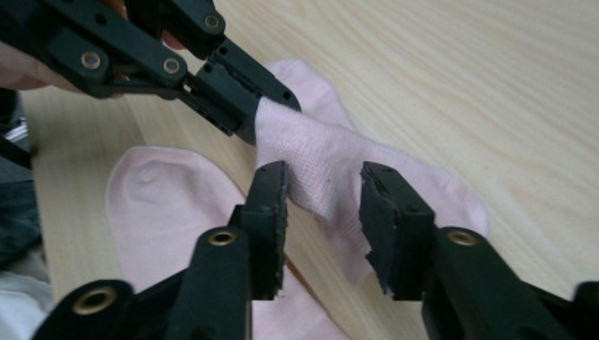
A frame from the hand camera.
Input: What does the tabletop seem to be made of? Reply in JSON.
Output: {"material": "wood"}
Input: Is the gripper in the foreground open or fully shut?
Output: The foreground gripper's jaws are apart, with a gap between them.
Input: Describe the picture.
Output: Black gripper jaws handle a pale pink sock-like cloth above a light wooden table, where another pink piece lies flat.
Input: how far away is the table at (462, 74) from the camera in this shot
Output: 21.3 centimetres.
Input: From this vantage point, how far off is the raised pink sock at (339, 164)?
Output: Around 9.5 centimetres.
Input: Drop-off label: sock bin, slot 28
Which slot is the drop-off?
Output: Slot 28
